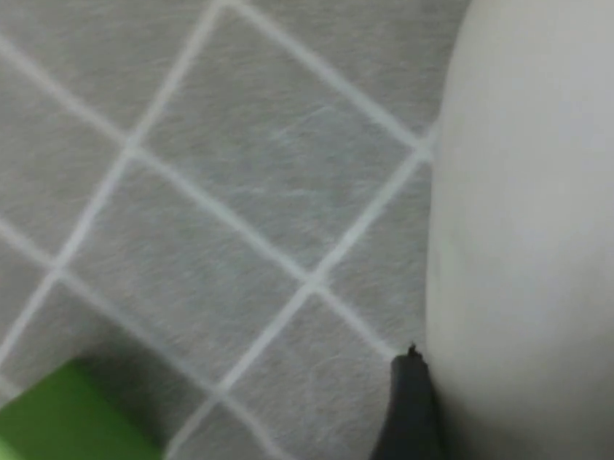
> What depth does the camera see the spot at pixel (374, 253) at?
approximately 14.2 cm
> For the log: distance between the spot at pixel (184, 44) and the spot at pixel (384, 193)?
approximately 5.2 cm
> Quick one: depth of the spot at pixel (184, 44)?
approximately 14.0 cm
